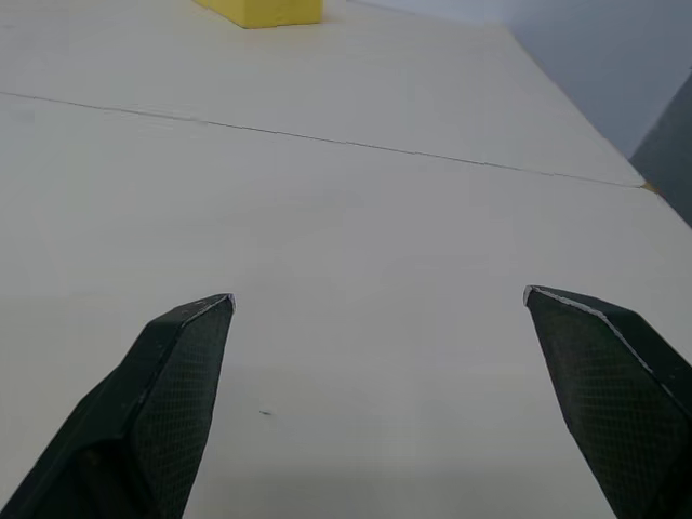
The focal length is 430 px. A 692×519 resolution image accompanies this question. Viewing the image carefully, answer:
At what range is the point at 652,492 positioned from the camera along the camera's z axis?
0.204ft

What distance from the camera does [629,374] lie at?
0.067m

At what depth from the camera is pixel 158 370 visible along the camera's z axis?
6.5 cm

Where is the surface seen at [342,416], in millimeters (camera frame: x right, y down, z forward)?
(1, 50, 135)

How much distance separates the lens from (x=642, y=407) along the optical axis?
0.064 meters

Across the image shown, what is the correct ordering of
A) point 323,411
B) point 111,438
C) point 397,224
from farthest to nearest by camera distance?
point 397,224 > point 323,411 > point 111,438

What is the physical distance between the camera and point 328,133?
0.949 feet

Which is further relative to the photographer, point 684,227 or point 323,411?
point 684,227

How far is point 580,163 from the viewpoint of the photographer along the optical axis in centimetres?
33.0

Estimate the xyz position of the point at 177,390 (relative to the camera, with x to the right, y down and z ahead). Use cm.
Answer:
(-2.7, 2.2, 7.0)

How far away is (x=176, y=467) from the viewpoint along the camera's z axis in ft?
0.224

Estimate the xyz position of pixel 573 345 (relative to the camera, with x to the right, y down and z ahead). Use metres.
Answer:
(0.046, 0.017, 0.083)

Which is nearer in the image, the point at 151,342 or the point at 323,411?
the point at 151,342

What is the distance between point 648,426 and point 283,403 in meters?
0.096

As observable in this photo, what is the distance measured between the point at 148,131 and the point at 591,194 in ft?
0.970

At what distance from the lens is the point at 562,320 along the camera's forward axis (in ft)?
0.285

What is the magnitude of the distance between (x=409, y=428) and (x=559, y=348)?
0.062 m

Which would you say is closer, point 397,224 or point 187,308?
point 187,308

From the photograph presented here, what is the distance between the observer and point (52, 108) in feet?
0.835

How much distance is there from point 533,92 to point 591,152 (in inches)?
5.04

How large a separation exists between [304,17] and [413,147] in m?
0.264

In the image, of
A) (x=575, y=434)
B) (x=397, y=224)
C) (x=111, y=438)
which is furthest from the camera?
(x=397, y=224)

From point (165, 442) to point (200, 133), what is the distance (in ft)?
0.756
